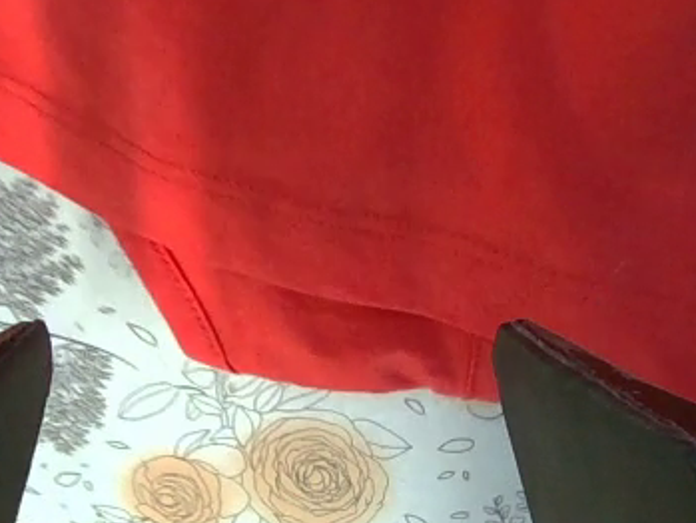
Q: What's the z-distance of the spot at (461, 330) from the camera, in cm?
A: 18.4 cm.
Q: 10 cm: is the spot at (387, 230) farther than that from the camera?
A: Yes.
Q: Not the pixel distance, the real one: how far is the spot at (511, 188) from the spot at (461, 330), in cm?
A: 3.7 cm.
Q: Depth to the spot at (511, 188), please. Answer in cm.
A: 16.5 cm.
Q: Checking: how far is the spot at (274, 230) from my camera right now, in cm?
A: 17.2 cm.
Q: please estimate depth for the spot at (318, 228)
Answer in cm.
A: 17.2 cm.
